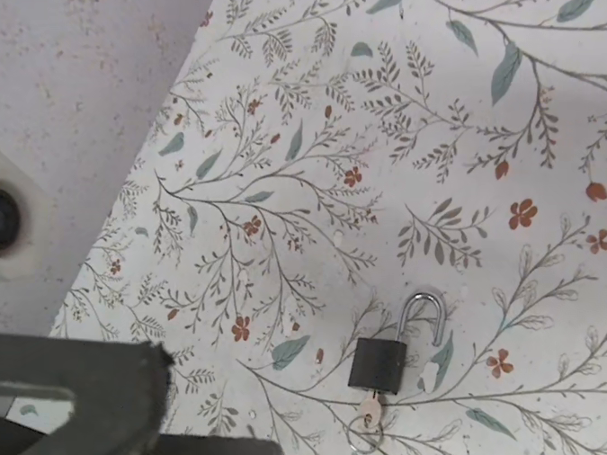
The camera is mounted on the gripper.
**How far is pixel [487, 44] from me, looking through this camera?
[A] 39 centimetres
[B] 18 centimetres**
[A] 39 centimetres

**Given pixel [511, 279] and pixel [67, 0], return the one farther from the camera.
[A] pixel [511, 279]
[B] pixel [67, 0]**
[B] pixel [67, 0]

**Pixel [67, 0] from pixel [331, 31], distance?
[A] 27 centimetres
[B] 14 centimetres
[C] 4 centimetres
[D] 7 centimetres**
[A] 27 centimetres

